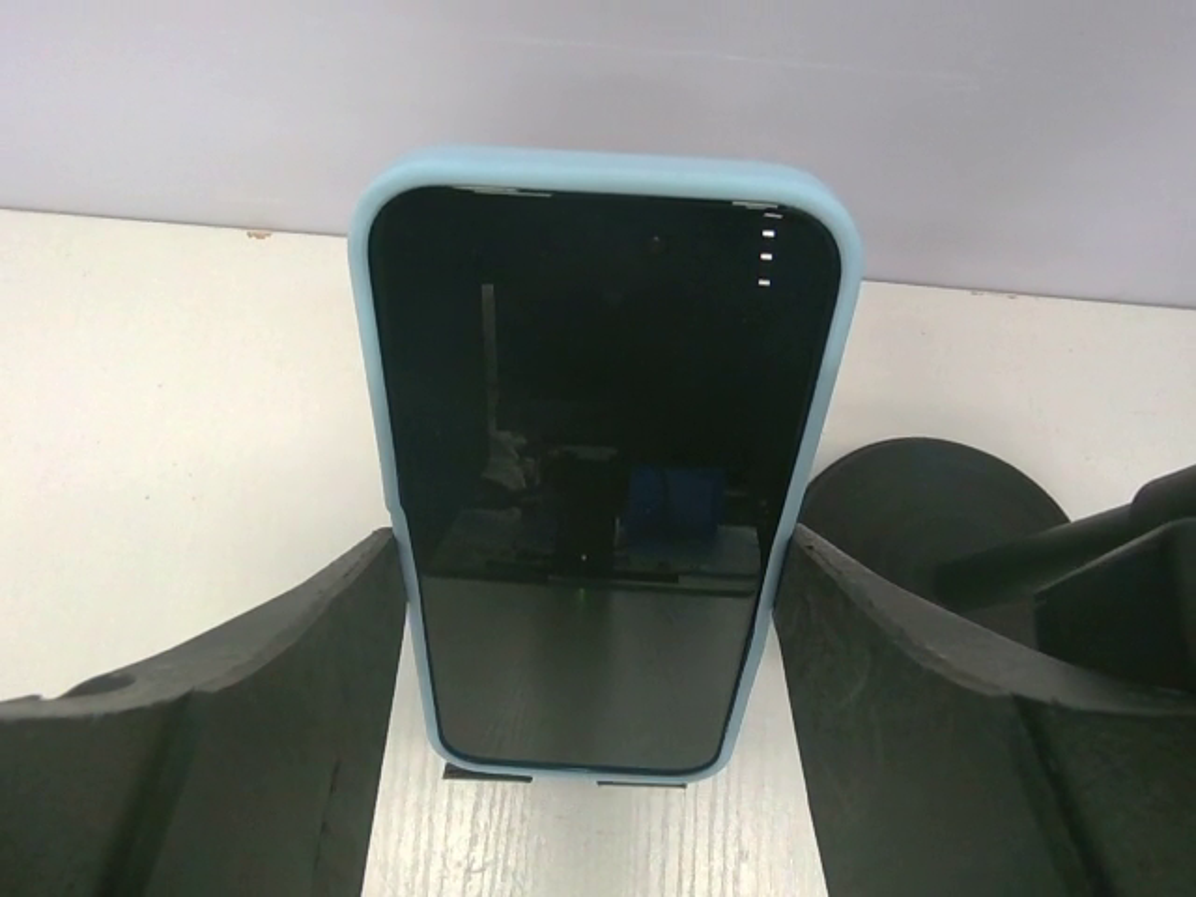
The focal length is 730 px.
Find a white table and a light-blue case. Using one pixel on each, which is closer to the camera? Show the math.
White table: pixel (169, 374), depth ≈ 27.7 cm
Light-blue case: pixel (598, 169), depth ≈ 9.7 cm
Compare the depths: 9.7 < 27.7
Closer: light-blue case
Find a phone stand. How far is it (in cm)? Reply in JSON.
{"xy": [916, 496], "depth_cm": 25.6}
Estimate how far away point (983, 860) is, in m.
0.071
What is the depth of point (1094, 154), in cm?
22.7
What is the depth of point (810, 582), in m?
0.122
